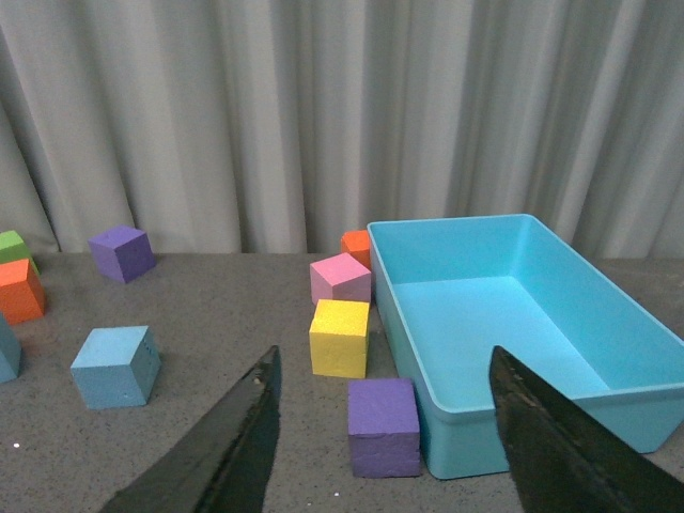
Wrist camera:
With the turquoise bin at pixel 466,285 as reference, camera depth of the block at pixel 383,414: closer.
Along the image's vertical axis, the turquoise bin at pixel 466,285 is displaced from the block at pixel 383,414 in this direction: up.
